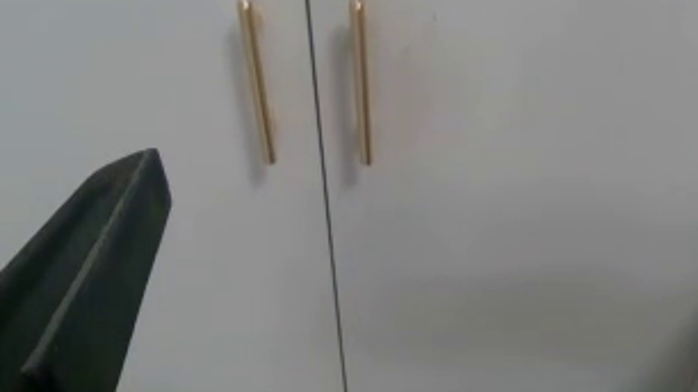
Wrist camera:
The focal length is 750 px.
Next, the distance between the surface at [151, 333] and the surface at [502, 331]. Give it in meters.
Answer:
0.385
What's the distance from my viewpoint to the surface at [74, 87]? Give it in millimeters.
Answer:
615
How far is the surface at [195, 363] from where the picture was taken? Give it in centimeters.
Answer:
86.5
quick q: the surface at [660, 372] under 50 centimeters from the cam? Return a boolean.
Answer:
false
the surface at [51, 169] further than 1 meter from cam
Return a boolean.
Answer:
false
